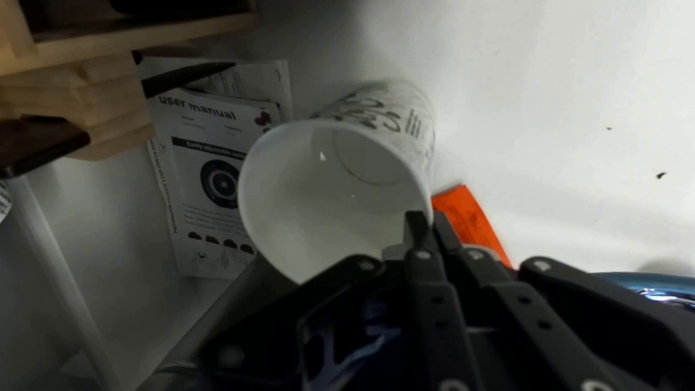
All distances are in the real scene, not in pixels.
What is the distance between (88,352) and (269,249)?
0.760 feet

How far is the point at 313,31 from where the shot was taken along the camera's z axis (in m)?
0.253

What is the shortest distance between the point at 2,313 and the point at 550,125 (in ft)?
1.148

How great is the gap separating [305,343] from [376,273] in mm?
31

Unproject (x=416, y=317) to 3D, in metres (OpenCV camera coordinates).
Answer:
(0.016, 0.028, 0.091)

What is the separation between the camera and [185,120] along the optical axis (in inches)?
12.02

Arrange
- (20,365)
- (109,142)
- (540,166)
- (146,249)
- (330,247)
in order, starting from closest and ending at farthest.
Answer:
1. (109,142)
2. (330,247)
3. (540,166)
4. (20,365)
5. (146,249)

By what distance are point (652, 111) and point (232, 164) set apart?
0.885ft

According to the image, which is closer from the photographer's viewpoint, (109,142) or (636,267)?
(109,142)

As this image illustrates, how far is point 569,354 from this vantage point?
0.250ft

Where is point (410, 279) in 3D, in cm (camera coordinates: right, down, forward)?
(1.7, 2.3, 10.9)

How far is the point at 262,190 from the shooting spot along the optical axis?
185mm

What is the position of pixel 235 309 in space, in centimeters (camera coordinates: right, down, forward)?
(-5.4, 5.5, 19.5)

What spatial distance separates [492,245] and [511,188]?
0.138 feet

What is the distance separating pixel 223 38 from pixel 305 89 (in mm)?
65

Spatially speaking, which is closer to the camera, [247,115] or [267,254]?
[267,254]

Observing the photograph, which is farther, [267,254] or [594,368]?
[267,254]

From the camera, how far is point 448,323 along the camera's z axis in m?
0.089

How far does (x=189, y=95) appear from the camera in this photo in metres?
0.288

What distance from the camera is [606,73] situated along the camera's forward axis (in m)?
0.210

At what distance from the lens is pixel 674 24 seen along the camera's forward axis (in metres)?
0.192

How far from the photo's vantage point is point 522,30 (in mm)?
214

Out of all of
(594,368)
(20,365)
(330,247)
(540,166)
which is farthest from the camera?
(20,365)
